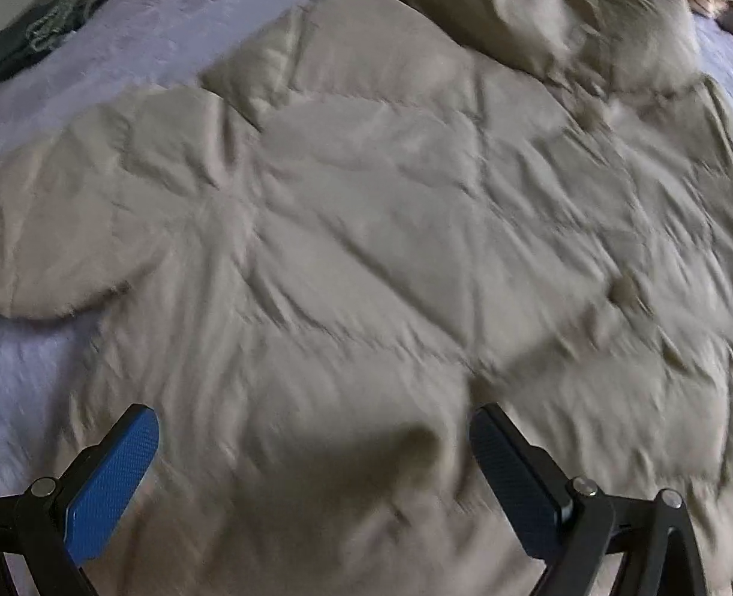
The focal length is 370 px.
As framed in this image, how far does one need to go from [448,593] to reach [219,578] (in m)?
0.08

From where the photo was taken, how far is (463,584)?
9.1 centimetres

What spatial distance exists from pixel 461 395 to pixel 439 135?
111 mm

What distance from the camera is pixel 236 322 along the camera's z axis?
133 mm

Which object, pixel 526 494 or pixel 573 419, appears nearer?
pixel 526 494

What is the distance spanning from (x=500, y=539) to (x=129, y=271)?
18.5cm

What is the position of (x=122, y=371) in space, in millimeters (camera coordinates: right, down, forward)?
(-106, 33, 134)

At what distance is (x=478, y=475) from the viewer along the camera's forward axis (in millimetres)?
108

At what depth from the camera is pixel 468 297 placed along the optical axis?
13.2 cm

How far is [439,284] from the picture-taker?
134mm

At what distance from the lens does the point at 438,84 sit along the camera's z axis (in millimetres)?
160

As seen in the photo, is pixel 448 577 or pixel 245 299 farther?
pixel 245 299

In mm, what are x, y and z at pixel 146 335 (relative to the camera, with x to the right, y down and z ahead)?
(-93, 16, 136)

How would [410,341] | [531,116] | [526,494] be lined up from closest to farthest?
1. [526,494]
2. [410,341]
3. [531,116]

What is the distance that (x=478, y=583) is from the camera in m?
0.09

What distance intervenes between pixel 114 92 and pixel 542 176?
0.32 meters

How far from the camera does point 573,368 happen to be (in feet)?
0.38

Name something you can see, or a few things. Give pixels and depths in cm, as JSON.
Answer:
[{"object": "beige quilted jacket", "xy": [382, 228], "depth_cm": 14.2}, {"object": "purple bed cover", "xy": [177, 12], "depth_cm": 24.6}]
